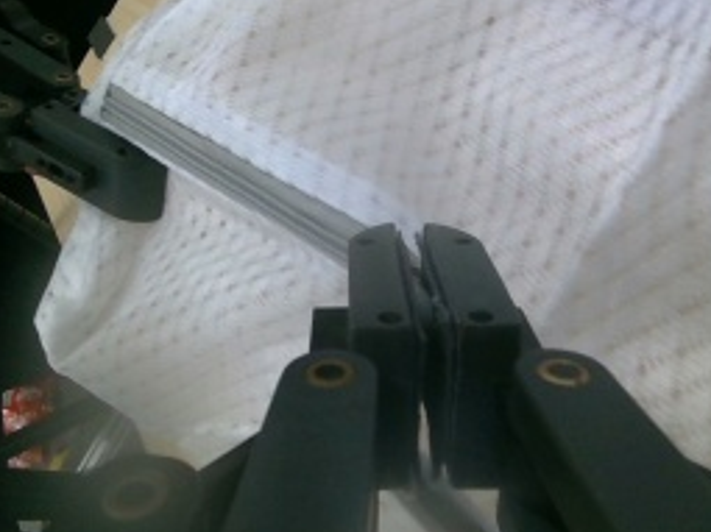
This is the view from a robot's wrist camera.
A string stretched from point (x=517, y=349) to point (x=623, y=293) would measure 0.065 meters.
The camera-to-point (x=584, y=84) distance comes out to 0.145 meters.
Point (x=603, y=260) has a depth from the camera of 0.131 meters.
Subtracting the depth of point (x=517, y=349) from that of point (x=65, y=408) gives 1.261 meters.
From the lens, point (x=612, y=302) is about 0.130 meters away.
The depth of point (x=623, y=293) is 0.128 meters.
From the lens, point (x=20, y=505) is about 1.275 meters away.
